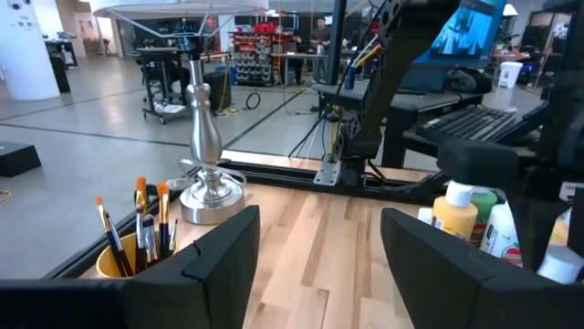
Would pulling the white cap at pixel 562,263 to the right bring it closer to the centre of the photo?
(A) no
(B) yes
Answer: (A) no
Suppose I mirror this picture across its horizontal axis. Would the white cap at pixel 562,263 then appear on the right or left?
(A) right
(B) left
Answer: (A) right
With only the camera's flash as light, would the small bottle at pixel 454,213 receive more flash light than the white cap at pixel 562,263?
(A) yes
(B) no
Answer: (B) no
If you read the image row by row starting at the top edge, which of the white cap at pixel 562,263 or the small bottle at pixel 454,213 comes up first?
(A) the small bottle
(B) the white cap
Answer: (A) the small bottle
